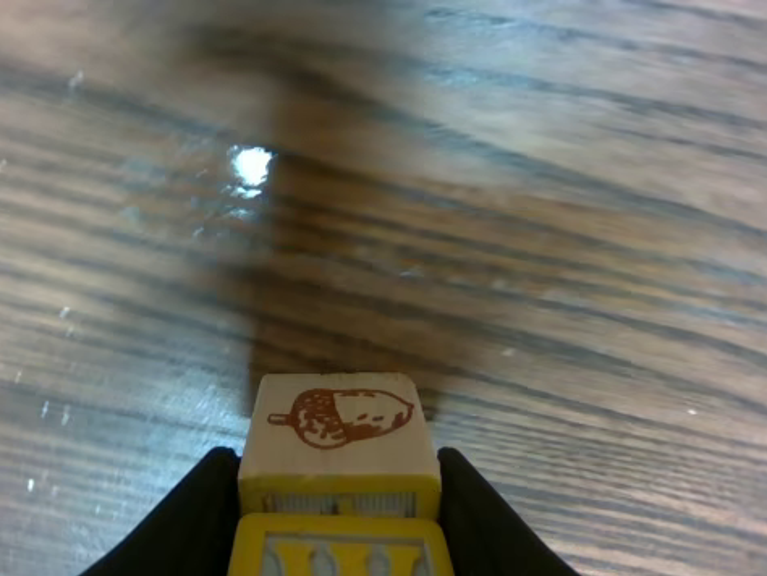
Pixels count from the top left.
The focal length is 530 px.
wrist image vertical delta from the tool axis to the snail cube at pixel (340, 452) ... 1.5 centimeters up.
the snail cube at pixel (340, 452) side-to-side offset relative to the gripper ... 0.4 centimeters right.
